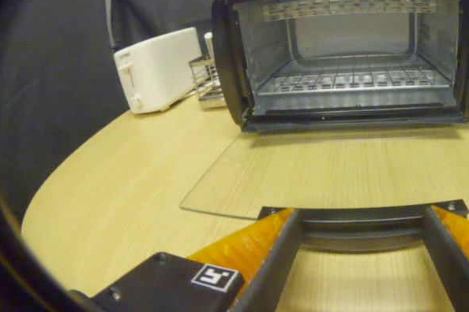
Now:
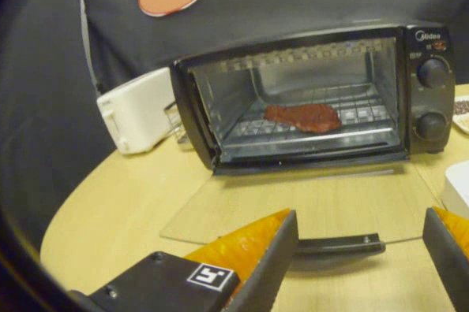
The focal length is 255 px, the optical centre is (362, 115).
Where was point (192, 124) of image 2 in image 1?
[227, 70]
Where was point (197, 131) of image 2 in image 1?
[232, 78]
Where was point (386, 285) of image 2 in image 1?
hidden
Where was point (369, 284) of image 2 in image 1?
hidden
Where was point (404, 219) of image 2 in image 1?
[466, 183]
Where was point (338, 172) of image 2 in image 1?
[386, 133]
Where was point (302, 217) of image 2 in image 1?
[349, 178]
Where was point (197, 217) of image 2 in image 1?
[215, 177]
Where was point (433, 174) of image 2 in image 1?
out of view
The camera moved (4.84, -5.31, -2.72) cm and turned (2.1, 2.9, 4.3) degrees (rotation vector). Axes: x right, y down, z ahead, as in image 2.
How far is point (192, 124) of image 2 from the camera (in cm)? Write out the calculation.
Same point in image 1: (227, 70)
Lens distortion: too large to triangulate
Depth: about 28.0 cm
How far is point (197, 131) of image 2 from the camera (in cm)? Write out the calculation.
Same point in image 1: (232, 78)
Lens distortion: too large to triangulate
Depth: about 28.5 cm
